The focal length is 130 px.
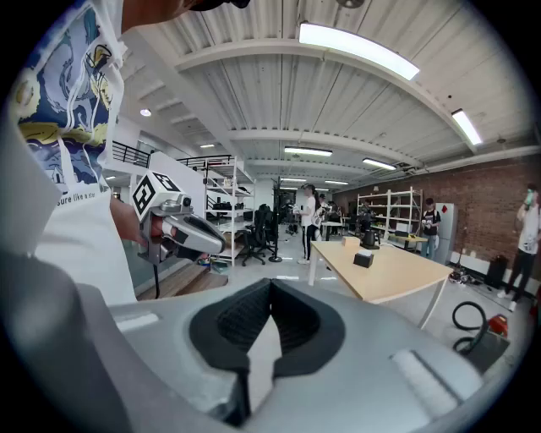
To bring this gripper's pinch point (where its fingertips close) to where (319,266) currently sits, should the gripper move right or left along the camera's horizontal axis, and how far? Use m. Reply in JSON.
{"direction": "right", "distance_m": 0.932}

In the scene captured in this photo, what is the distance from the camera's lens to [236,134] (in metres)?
2.557

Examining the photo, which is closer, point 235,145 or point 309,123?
point 309,123

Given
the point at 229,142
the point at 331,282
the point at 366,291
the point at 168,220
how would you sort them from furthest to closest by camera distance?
the point at 229,142
the point at 331,282
the point at 366,291
the point at 168,220

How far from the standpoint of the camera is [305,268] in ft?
7.599

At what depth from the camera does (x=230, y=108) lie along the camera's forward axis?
71.84 inches

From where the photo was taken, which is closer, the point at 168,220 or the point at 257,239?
the point at 168,220

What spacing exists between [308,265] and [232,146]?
329.9 centimetres

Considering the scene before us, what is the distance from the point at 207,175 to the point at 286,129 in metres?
1.957

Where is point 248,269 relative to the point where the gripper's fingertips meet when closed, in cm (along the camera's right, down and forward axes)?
(-42.0, 89.5, 200.9)

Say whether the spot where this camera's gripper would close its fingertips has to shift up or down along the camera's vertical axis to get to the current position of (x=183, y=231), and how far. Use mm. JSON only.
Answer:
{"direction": "up", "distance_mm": 31}

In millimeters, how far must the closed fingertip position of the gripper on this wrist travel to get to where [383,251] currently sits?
1433

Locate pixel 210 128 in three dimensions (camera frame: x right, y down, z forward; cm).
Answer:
(-118.0, -167.9, 201.9)

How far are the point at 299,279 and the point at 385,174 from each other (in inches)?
189.84

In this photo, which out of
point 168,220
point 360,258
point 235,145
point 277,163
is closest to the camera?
point 168,220

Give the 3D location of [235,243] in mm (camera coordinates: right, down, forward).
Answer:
(-787, 590, 2617)

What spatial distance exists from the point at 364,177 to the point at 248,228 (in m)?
5.288

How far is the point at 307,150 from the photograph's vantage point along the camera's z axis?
2782 millimetres

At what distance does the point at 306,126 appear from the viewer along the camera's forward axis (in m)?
2.325

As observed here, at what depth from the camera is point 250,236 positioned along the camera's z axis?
90.09 inches

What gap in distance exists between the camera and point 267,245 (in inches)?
119.32

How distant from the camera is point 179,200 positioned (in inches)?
7.54

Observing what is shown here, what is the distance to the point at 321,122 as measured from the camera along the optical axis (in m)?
2.103

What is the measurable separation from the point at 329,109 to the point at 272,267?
302.4 cm

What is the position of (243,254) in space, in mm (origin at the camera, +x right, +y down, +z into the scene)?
(-632, 859, 2717)

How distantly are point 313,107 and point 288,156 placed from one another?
7.808ft

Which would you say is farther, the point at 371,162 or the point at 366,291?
the point at 371,162
